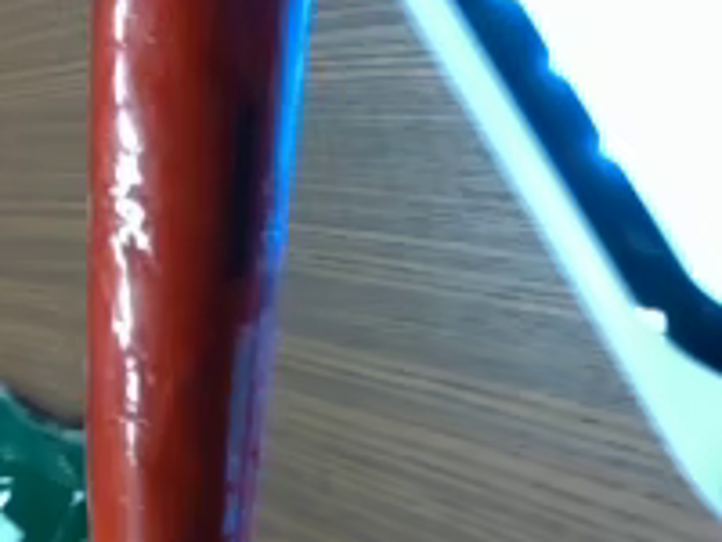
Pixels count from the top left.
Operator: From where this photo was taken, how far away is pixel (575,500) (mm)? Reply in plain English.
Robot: Close to 209mm.
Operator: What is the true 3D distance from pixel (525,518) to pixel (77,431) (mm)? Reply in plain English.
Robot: About 151mm, straight-line.
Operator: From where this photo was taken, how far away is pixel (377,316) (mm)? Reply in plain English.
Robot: Somewhere near 242mm.
